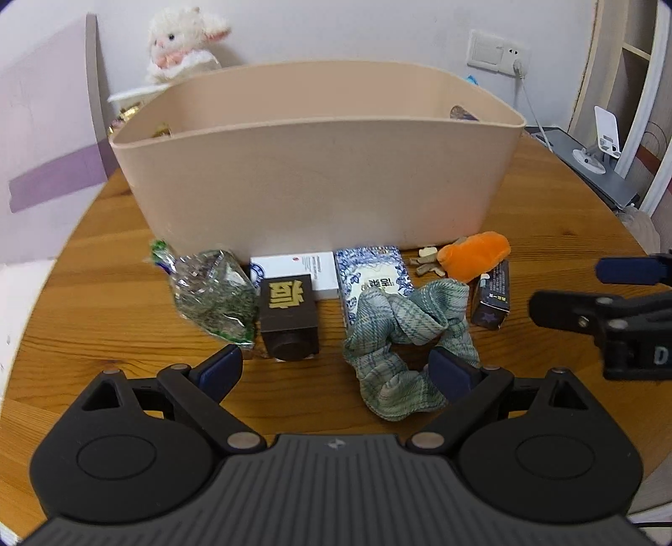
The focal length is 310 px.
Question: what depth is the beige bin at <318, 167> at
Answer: 18.1 cm

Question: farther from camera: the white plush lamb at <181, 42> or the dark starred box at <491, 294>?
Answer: the white plush lamb

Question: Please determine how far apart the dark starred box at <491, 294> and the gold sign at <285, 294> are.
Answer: 13.4 cm

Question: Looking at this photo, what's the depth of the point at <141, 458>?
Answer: 4.7 cm

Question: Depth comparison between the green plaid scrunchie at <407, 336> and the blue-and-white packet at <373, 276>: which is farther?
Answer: the blue-and-white packet

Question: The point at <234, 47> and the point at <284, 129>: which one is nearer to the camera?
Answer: the point at <284, 129>

